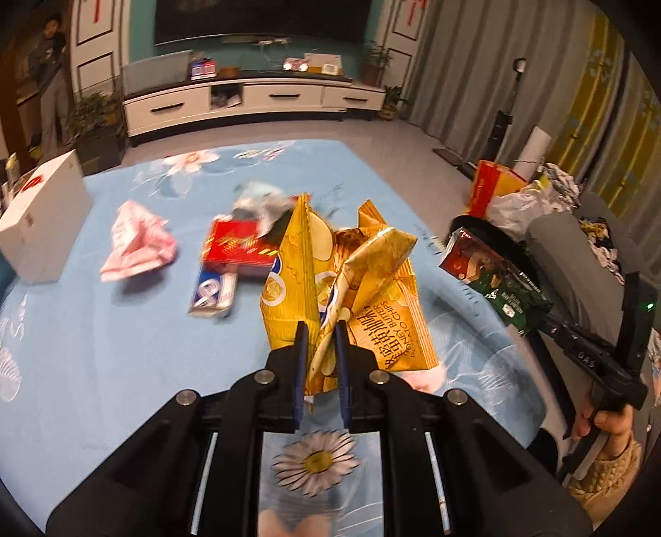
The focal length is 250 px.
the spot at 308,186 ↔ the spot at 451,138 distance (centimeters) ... 229
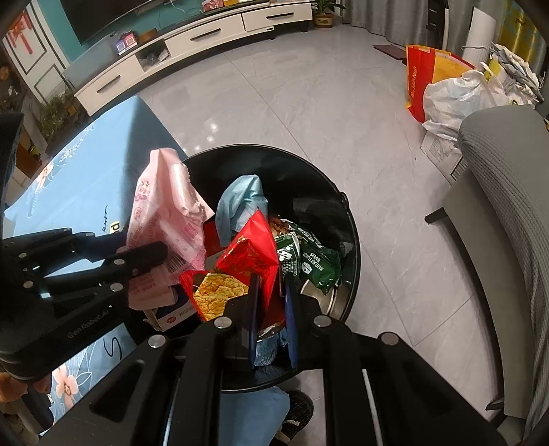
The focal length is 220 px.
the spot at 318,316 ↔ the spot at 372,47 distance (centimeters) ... 193
